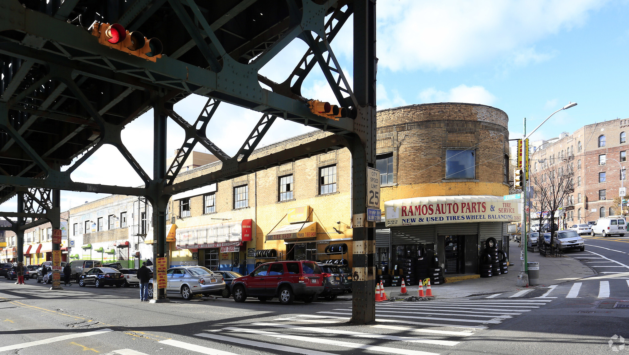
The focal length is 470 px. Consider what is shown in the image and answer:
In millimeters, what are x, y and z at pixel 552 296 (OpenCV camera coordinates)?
(8733, 4358, 17266)

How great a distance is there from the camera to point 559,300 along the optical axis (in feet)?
50.7

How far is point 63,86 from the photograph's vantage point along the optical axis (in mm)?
14820

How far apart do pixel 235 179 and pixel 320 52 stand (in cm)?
2617

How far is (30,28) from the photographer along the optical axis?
6.72 metres

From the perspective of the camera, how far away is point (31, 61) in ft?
37.1

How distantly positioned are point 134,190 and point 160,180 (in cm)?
104

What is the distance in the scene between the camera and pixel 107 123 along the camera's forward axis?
59.5ft

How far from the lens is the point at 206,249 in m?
38.4

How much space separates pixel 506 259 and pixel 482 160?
749cm

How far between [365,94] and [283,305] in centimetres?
967

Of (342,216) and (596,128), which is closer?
(342,216)

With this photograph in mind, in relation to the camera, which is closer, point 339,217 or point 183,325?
point 183,325

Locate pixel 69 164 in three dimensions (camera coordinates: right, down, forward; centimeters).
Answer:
(-1496, -81, 2866)

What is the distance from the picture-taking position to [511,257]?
36594mm

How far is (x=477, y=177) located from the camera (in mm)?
26141

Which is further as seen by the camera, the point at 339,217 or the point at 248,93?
the point at 339,217

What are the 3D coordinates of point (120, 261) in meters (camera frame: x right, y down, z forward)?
(-21.69, 9.36, 52.59)

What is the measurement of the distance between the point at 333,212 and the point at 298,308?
1199cm

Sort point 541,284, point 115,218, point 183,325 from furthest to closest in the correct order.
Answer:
point 115,218 > point 541,284 > point 183,325

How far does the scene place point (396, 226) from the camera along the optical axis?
26234 mm

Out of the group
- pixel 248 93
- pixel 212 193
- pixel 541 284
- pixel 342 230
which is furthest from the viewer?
pixel 212 193

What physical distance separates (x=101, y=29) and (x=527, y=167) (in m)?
23.6
